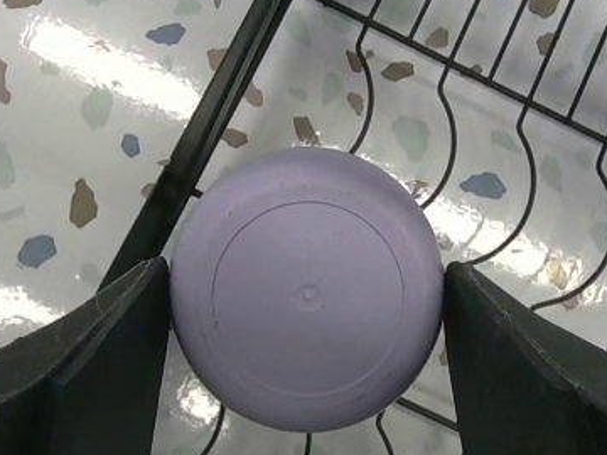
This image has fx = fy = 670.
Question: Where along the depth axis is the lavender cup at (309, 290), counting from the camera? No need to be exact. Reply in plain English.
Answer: It's 5 inches away.

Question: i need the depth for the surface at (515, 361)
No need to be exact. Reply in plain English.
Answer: It's roughly 4 inches from the lens.

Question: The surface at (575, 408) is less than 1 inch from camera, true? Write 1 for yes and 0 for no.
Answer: 0

